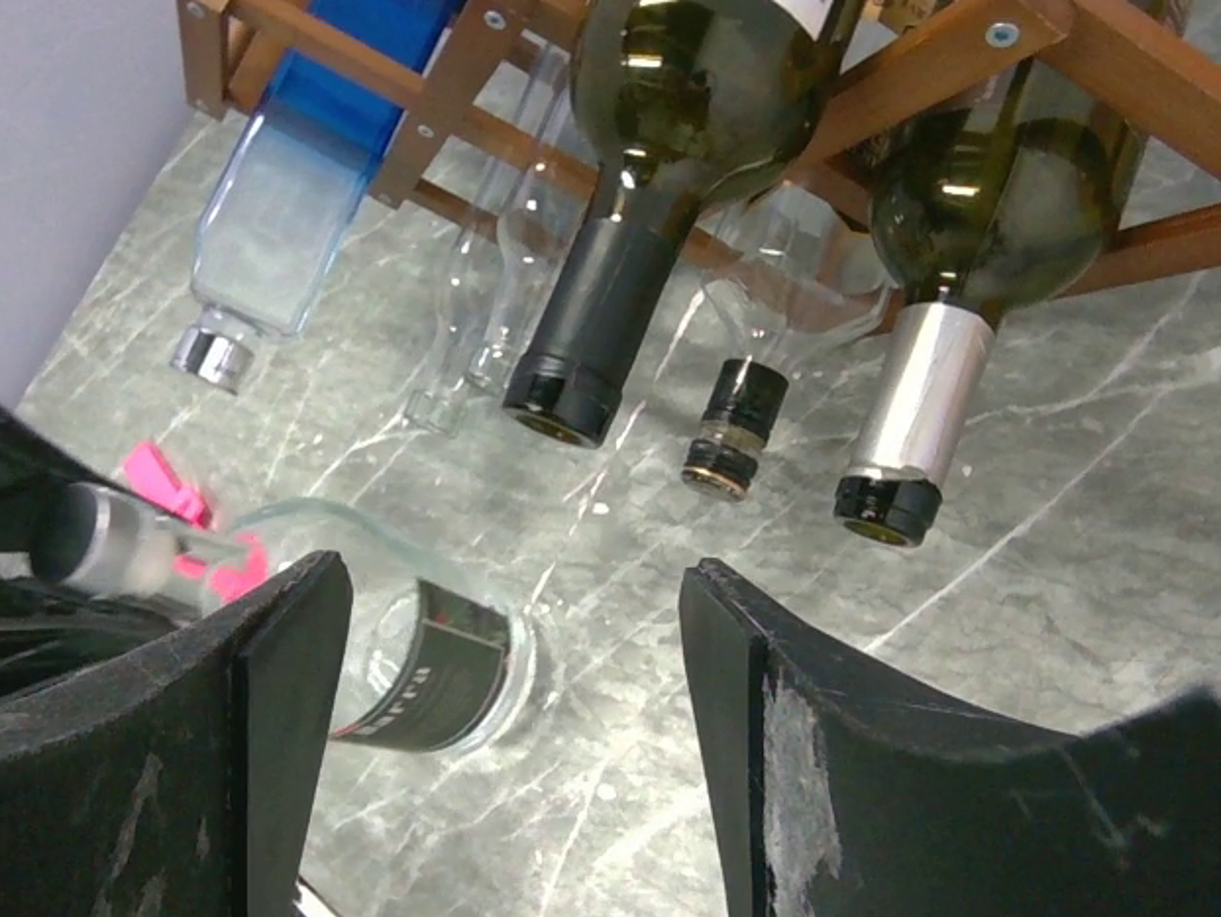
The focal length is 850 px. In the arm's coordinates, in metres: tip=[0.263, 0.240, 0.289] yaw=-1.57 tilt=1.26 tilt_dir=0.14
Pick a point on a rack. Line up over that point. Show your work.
Rack: pixel (1194, 118)
Where the gripper would land: (781, 708)
Gap right in the image ~ 0.147 m
Gap up in the image ~ 0.126 m
Image right, in the arm's axes = (cos(yaw), sin(yaw)) = (cos(-1.57), sin(-1.57)) = (0.001, -1.000)
Image up, in the arm's axes = (-sin(yaw), cos(yaw)) = (1.000, 0.001)
Move = gap right * image right + gap up * image up = 0.147 * (0.001, -1.000) + 0.126 * (1.000, 0.001) = (0.126, -0.147) m
Goal = tip + move = (0.263, 0.240) + (0.126, -0.147) = (0.389, 0.093) m
Distance to move = sqrt(0.126**2 + (-0.147)**2) = 0.194 m
Lined up before the move (within 0.02 m)? 0.194 >= 0.02, so no
